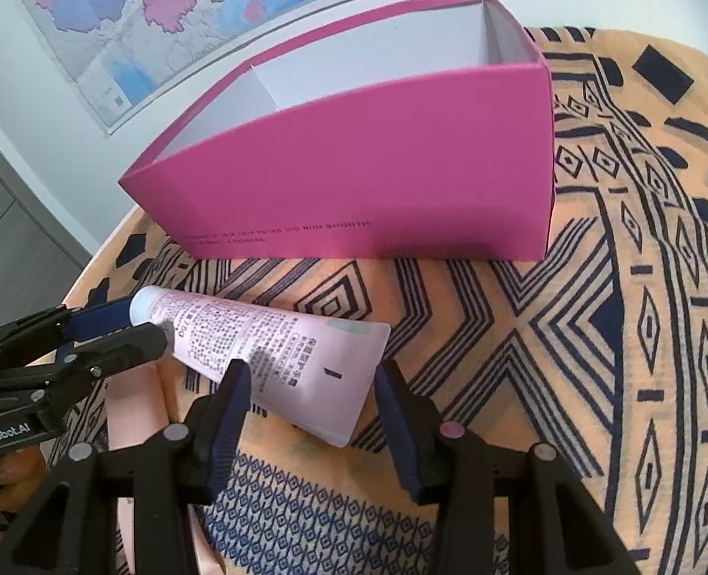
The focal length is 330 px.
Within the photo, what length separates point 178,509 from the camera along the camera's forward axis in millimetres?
48

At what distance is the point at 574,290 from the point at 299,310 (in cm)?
15.6

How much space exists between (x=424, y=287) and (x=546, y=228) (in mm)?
73

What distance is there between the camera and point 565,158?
0.195 m

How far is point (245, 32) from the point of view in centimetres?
32.9

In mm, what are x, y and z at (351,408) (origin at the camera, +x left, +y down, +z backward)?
(0, 46, -121)

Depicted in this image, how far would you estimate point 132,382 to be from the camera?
173 millimetres

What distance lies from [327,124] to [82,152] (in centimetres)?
94.2

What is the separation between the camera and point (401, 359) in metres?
0.156

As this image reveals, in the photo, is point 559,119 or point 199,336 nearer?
point 199,336

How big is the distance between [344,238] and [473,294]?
8.1 cm

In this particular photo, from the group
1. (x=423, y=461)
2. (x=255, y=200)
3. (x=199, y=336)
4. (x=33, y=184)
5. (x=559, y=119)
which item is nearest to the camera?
(x=423, y=461)

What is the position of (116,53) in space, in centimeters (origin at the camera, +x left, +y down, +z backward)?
(40.7, -42.9, -36.4)

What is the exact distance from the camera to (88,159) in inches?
25.69

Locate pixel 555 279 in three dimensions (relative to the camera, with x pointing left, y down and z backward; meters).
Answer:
(-0.104, -0.004, -0.147)

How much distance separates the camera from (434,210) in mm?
155

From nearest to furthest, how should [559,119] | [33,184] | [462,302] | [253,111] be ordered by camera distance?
[462,302] → [559,119] → [253,111] → [33,184]

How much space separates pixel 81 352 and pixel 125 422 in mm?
74

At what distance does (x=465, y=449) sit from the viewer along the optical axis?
2.79 inches

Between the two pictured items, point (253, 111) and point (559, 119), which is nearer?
point (559, 119)

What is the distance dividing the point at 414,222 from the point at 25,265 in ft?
4.777

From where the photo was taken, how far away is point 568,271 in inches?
5.76

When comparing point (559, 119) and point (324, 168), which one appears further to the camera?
point (559, 119)
